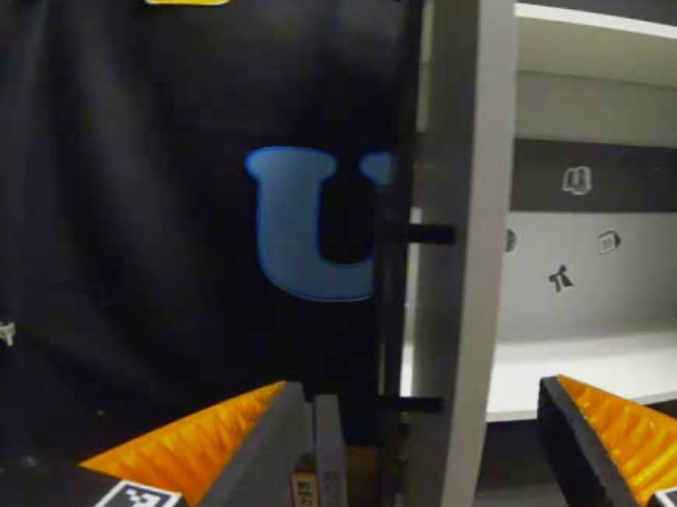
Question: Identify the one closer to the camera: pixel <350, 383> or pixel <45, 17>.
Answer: pixel <45, 17>

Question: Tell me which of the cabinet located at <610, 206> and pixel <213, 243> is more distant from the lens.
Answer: pixel <213, 243>

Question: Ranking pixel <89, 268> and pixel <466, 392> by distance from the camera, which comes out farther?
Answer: pixel <89, 268>

